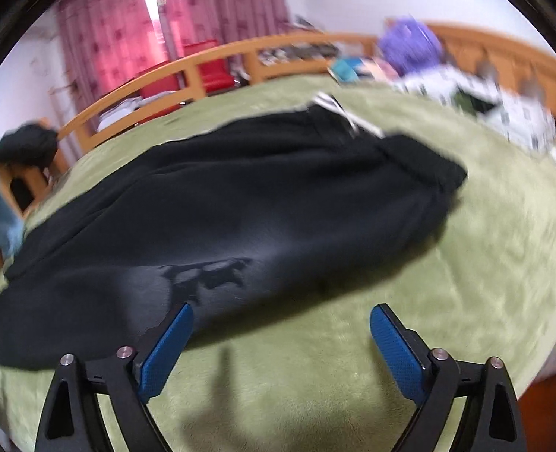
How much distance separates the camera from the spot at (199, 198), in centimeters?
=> around 22.9cm
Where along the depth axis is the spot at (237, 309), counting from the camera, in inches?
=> around 4.9in
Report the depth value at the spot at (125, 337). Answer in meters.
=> around 0.127m
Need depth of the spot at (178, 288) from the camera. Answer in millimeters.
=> around 137mm
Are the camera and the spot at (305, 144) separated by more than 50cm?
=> no
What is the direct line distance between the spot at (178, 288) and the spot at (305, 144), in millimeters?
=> around 240mm
